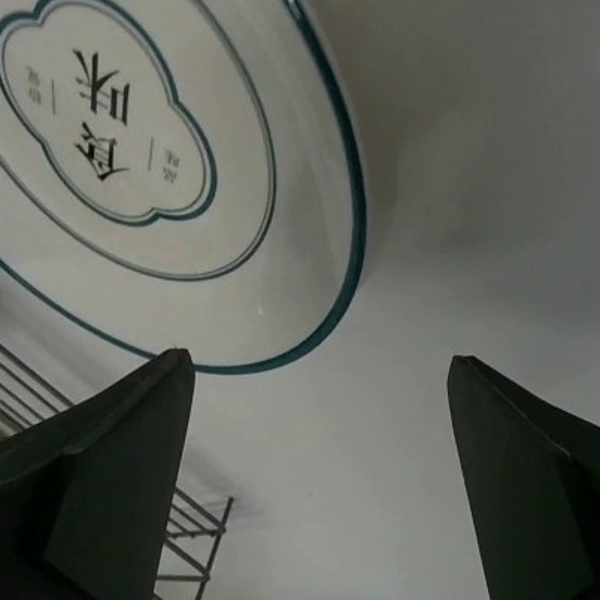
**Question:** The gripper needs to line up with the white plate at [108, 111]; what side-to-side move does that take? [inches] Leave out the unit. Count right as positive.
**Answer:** -2.7

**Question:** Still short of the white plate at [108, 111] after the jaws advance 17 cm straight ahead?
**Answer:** no

